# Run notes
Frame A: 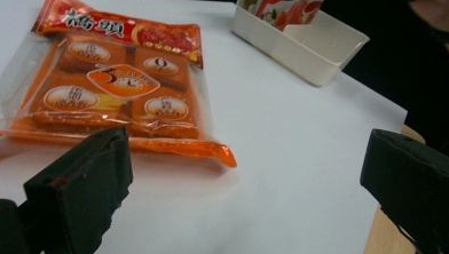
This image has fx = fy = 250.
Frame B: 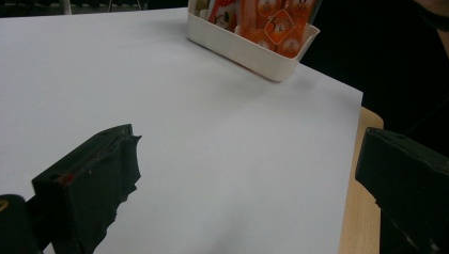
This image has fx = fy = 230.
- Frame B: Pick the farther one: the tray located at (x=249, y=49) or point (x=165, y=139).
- the tray located at (x=249, y=49)
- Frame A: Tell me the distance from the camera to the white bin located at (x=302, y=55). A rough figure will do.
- 42 cm
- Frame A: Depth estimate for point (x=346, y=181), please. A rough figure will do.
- 27 cm
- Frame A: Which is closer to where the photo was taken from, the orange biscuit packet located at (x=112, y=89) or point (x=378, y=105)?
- the orange biscuit packet located at (x=112, y=89)
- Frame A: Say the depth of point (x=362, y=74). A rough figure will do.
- 62 cm
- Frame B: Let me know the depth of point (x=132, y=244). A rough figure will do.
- 15 cm
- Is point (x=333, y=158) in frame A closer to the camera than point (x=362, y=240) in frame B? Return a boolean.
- false
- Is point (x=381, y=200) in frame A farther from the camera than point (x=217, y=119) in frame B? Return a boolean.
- false
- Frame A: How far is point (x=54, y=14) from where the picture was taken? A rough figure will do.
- 28 cm
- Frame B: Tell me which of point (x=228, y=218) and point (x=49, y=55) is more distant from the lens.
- point (x=49, y=55)
